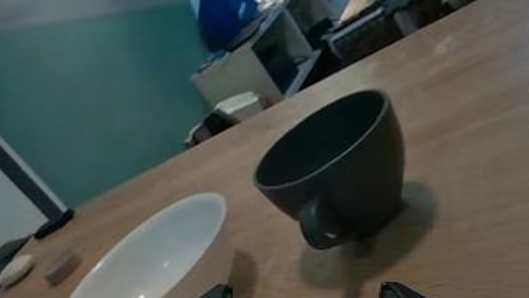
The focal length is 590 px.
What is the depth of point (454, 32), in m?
0.510
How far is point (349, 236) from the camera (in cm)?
34.9
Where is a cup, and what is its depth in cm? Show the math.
Position in the image: (333, 172)
Opposite edges: (287, 215), (399, 131)
Size in the image = √((399 - 287)² + (215 - 131)²) = 140 px
True size ≈ 8.0 cm
Distance from the camera = focal length × true size / size in the image = 590 × 8.0 / 140 = 33.7 cm
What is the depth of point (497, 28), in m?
0.458
